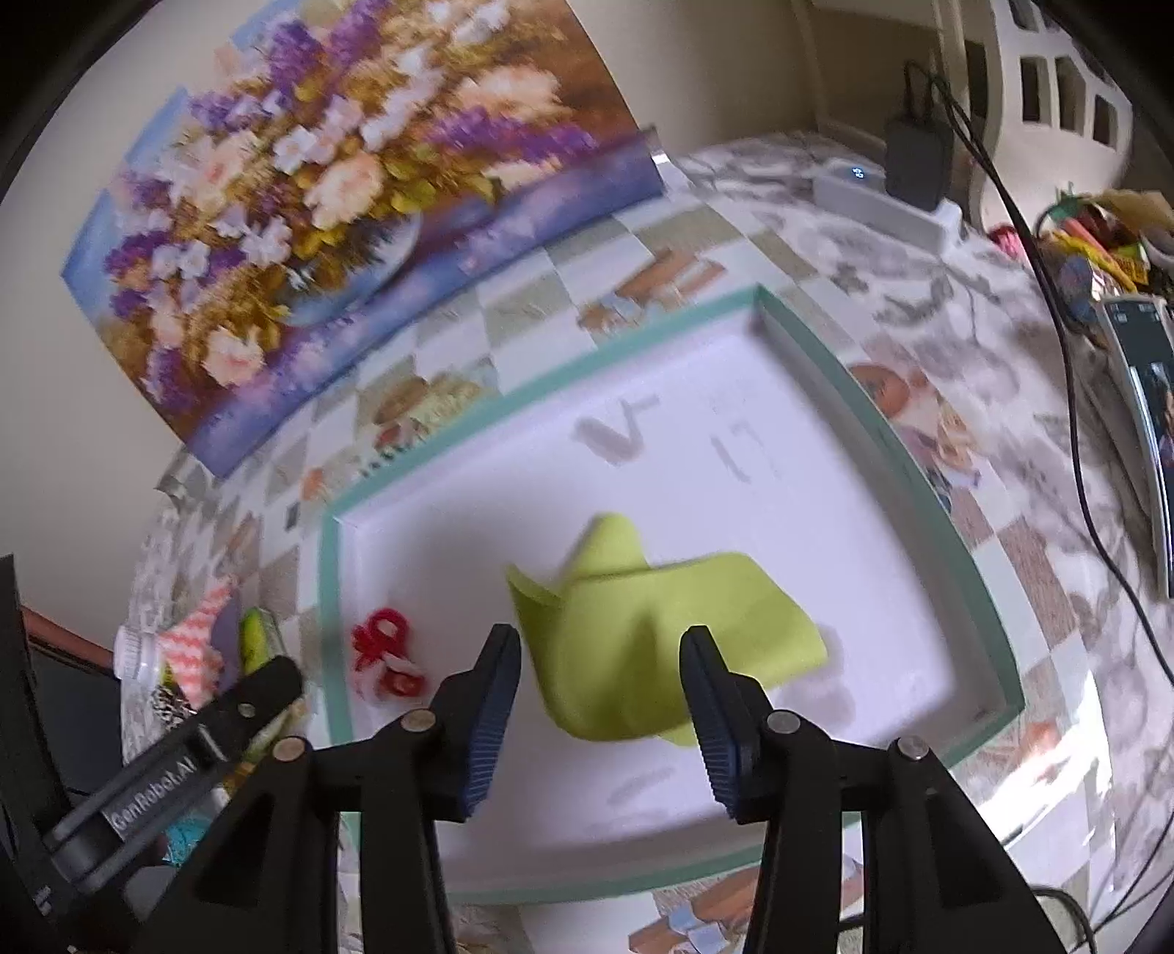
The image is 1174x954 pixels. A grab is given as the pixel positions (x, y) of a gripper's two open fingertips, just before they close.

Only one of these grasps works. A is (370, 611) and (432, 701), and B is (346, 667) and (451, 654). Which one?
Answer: A

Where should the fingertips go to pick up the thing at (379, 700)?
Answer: [[376, 598], [414, 732]]

